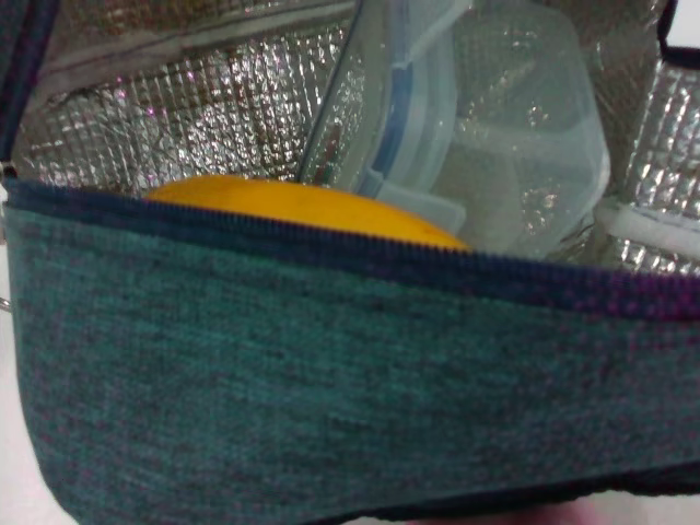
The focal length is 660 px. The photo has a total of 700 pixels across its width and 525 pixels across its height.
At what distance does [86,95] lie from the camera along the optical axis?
26.6cm

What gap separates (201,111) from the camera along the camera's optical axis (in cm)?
27.5

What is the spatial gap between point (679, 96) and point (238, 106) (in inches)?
6.48

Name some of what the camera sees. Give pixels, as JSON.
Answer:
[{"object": "banana", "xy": [296, 209]}]

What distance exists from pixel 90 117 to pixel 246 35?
71 millimetres

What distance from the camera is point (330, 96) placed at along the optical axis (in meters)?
0.25

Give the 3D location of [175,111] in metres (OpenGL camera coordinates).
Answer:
(-0.075, 0.063, -0.274)

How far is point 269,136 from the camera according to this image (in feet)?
0.92

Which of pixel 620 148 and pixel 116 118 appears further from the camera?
pixel 116 118

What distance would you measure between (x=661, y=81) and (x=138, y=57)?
0.19m

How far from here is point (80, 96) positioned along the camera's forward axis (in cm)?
26.5

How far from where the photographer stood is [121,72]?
26.5 centimetres

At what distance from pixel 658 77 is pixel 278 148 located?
0.479 feet

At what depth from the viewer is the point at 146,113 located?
0.27 meters

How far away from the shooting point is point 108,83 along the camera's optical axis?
0.27 metres

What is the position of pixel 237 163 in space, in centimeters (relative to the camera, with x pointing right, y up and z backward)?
(-5.1, 4.3, -28.0)

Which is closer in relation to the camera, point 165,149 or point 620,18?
point 620,18
